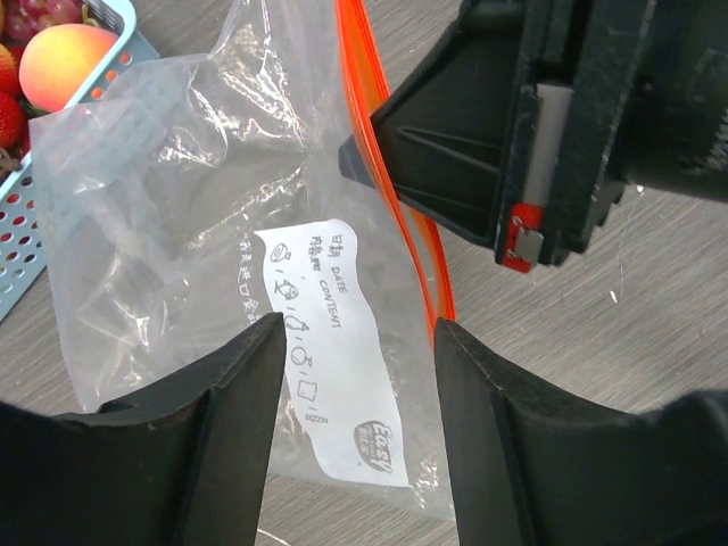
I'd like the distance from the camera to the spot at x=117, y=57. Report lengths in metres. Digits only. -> 0.281
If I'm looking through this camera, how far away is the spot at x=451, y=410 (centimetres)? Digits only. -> 12.0
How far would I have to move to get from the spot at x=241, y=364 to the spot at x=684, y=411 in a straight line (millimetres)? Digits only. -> 82
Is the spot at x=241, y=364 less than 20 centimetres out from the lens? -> yes
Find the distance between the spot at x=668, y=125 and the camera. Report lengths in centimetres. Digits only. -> 9.6
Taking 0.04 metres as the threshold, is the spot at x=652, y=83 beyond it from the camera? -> yes
